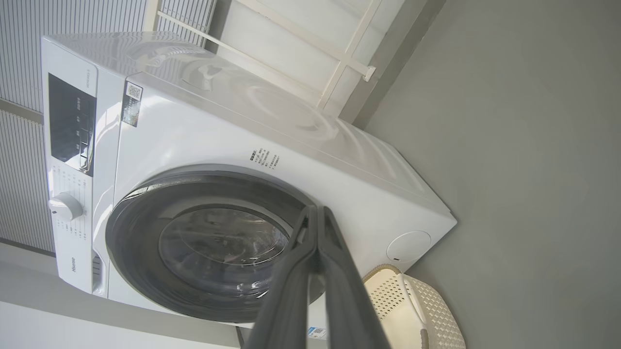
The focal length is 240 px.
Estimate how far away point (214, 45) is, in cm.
118.9
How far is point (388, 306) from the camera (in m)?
0.64
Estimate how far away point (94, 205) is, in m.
0.44
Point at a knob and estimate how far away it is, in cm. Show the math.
Position in the image: (65, 208)
Opposite edges: (58, 194), (71, 219)
Size in pixels = sqrt((71 - 58)**2 + (219 - 194)**2) = 28 px
Real size ~ 5.2 cm
Distance = focal length * real size / size in pixels = 240 * 5.2 / 28 = 44.6 cm
